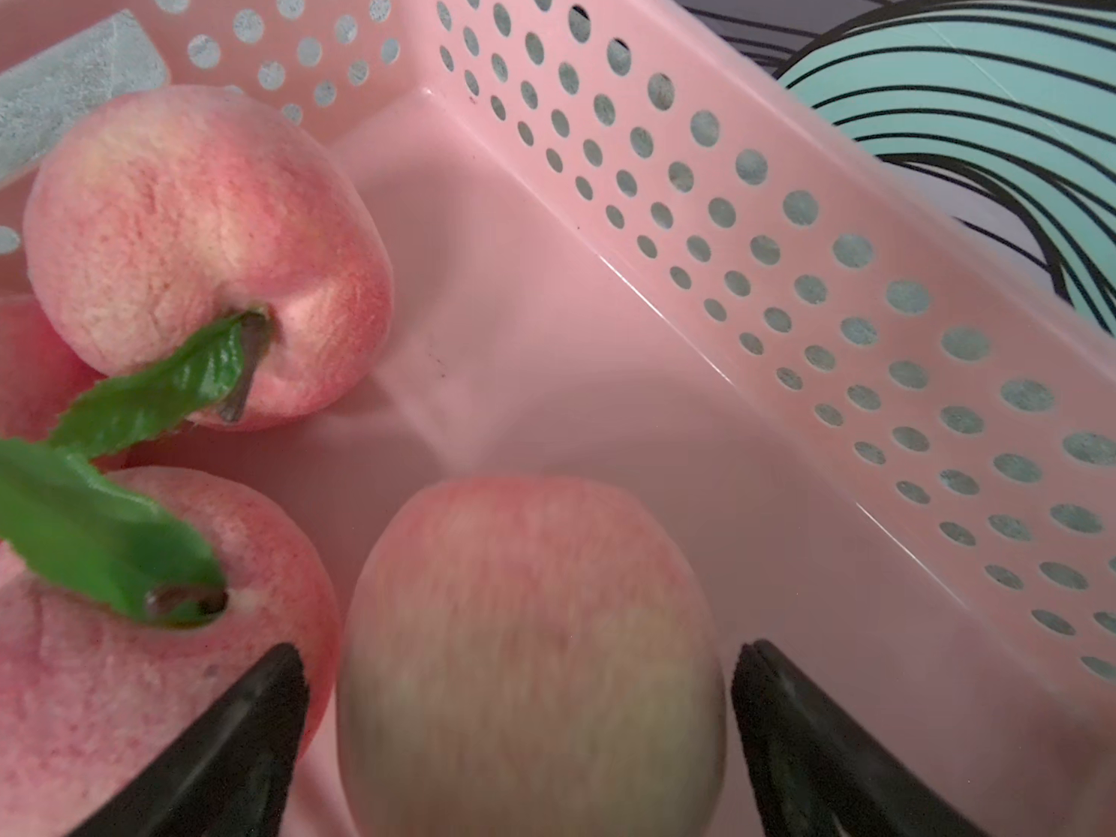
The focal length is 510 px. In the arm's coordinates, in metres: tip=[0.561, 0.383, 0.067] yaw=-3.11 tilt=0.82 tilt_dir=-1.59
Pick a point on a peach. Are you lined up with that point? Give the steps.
Peach: pixel (58, 691)
Where the gripper would land if lowered straight down: (497, 638)
Offset right in the image ~ -0.075 m
Offset up in the image ~ -0.002 m
Image right, in the arm's axes = (cos(yaw), sin(yaw)) = (cos(-3.11), sin(-3.11)) = (-1.000, -0.032)
Image up, in the arm's axes = (-sin(yaw), cos(yaw)) = (0.032, -1.000)
Move = offset right * image right + offset up * image up = -0.075 * (-1.000, -0.032) + (-0.002) * (0.032, -1.000) = (0.075, 0.004) m
Target = tip + move = (0.561, 0.383) + (0.075, 0.004) = (0.636, 0.387) m
Distance to move = sqrt(0.075**2 + 0.004**2) = 0.075 m
Lined up (within 0.02 m)? 0.075 >= 0.02, so no
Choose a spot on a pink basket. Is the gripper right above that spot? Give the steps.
Pink basket: pixel (693, 316)
Where the gripper would land if lowered straight down: (497, 638)
Offset right in the image ~ 0.063 m
Offset up in the image ~ 0.091 m
Image right, in the arm's axes = (cos(yaw), sin(yaw)) = (cos(-3.11), sin(-3.11)) = (-1.000, -0.032)
Image up, in the arm's axes = (-sin(yaw), cos(yaw)) = (0.032, -1.000)
Move = offset right * image right + offset up * image up = 0.063 * (-1.000, -0.032) + 0.091 * (0.032, -1.000) = (-0.060, -0.093) m
Target = tip + move = (0.561, 0.383) + (-0.060, -0.093) = (0.501, 0.290) m
Distance to move = sqrt((-0.060)**2 + (-0.093)**2) = 0.111 m
Lined up (within 0.02 m)? 0.111 >= 0.02, so no
